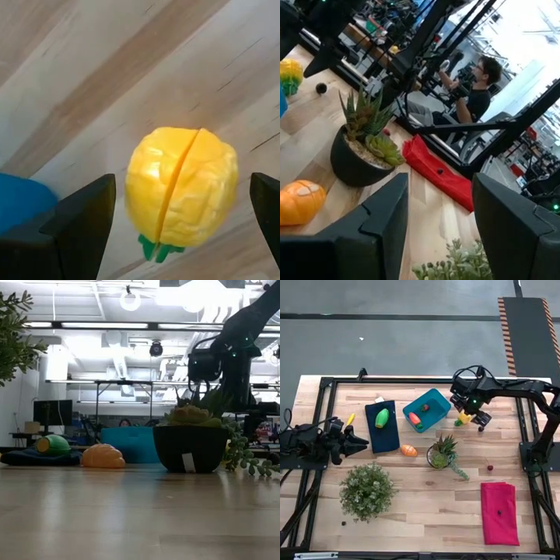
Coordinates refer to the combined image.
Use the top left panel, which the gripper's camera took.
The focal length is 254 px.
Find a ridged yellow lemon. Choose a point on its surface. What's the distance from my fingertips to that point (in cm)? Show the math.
Where the fingertips would meet: pixel (186, 183), depth: about 10.9 cm
Ridged yellow lemon: pixel (180, 193), depth: about 9.1 cm
Forward = object depth - fingertip depth = 9.1 - 10.9 = -1.8 cm
Right of the fingertips: about -0.4 cm
Down from the fingertips: about 0.0 cm
Total distance = sqrt(forward^2 + right^2 + down^2) = sqrt((-1.8)^2 + (-0.4)^2 + 0.0^2) = 1.8 cm
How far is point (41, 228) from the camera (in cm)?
6.2
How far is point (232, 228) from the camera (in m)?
0.15
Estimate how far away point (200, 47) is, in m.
0.12
